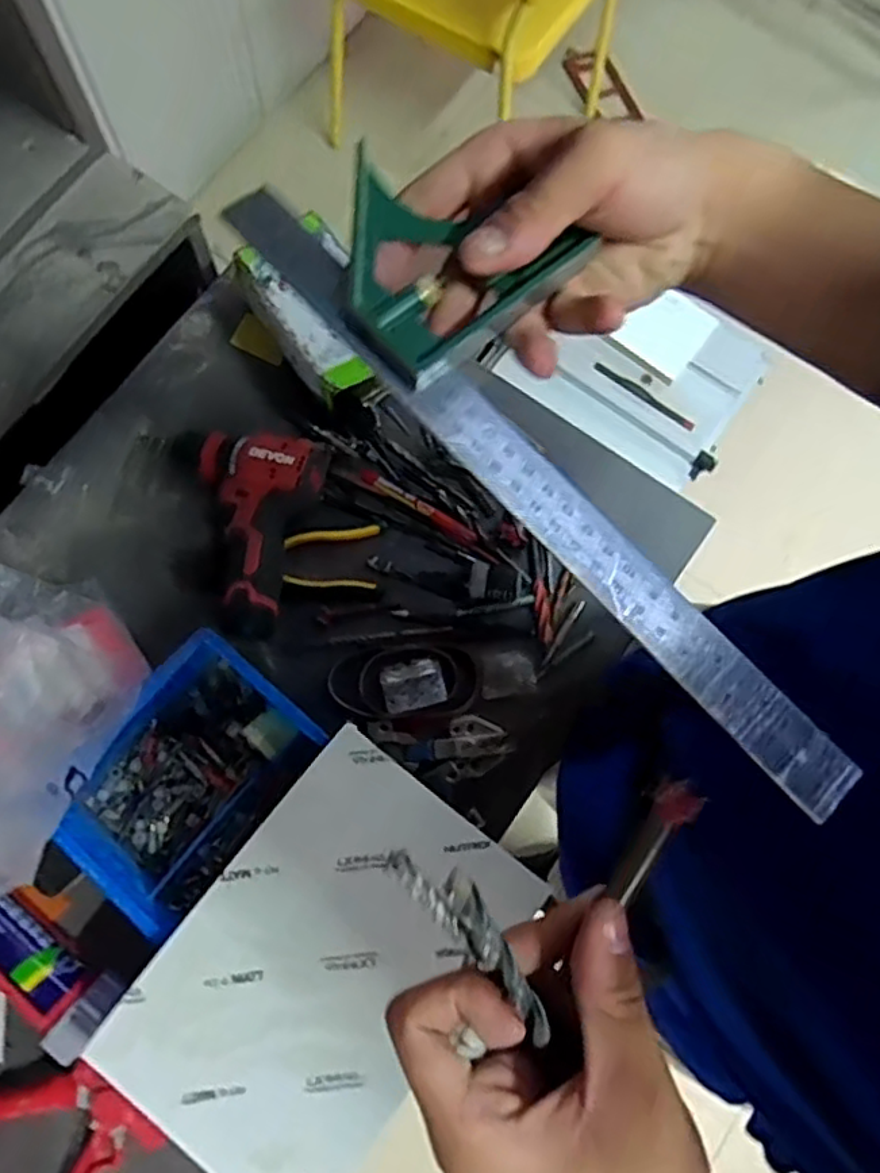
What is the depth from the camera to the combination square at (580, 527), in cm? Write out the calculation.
Opposite edges: (262, 192), (851, 790)
Real span parallel to the image plane ≈ 30.8 cm
Span in the image = √((851 − 262)² + (790 − 192)²) = 839 px
Focal length ≈ 760 px
Distance from the camera = focal length × real span / span in the image = 760 × 30.8 / 839 = 27.9 cm
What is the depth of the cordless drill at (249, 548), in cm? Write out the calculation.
Opposite edges: (253, 433), (253, 638)
Real span parallel to the image plane ≈ 19.0 cm
Span in the image = 638 − 433 = 205 px
Distance from the camera = focal length × real span / span in the image = 760 × 19.0 / 205 = 70.4 cm
